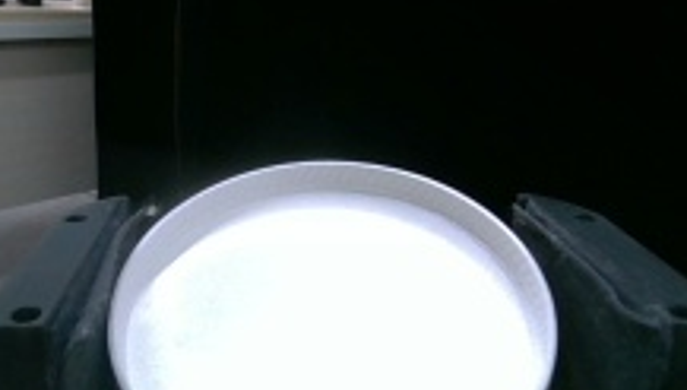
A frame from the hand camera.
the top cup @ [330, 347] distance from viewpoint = 0.083 meters
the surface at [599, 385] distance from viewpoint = 0.084 meters
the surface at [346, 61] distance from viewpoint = 1.345 meters
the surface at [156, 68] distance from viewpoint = 1.463 meters
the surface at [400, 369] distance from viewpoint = 0.081 meters
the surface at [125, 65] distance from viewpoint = 1.413 meters
